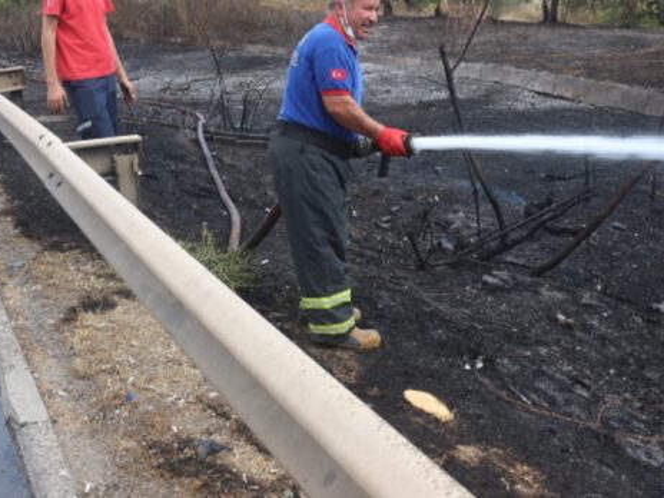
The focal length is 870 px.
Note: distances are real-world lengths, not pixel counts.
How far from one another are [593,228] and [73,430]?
9.83 feet

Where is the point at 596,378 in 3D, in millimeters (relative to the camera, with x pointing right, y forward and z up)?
(1218, 3979, -598)

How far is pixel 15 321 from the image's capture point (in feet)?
13.1

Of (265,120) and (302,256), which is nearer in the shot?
(302,256)

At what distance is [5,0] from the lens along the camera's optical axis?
76.9ft

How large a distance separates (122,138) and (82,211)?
3.01ft

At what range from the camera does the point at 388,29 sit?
17.5 metres

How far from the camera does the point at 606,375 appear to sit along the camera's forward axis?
4024mm

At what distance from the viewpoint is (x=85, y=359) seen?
11.8ft

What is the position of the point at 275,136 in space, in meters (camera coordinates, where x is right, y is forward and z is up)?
(-0.26, 3.95, 0.51)

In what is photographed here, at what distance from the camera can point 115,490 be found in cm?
271

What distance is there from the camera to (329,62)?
3632 millimetres

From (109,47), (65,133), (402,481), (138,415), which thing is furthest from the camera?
(65,133)

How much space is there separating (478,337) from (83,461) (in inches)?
80.5

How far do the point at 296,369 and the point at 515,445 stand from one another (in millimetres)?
1627

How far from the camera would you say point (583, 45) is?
1298 centimetres

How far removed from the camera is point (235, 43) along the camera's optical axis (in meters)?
16.6

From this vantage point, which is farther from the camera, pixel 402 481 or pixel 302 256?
pixel 302 256

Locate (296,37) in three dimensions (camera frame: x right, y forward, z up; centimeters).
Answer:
(-67, 1665, 404)

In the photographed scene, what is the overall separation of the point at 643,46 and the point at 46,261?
9.91m

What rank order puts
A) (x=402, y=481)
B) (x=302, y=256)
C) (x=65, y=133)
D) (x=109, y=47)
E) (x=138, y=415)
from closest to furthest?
1. (x=402, y=481)
2. (x=138, y=415)
3. (x=302, y=256)
4. (x=109, y=47)
5. (x=65, y=133)

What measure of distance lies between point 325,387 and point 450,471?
1344mm

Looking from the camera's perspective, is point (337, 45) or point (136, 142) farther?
point (136, 142)
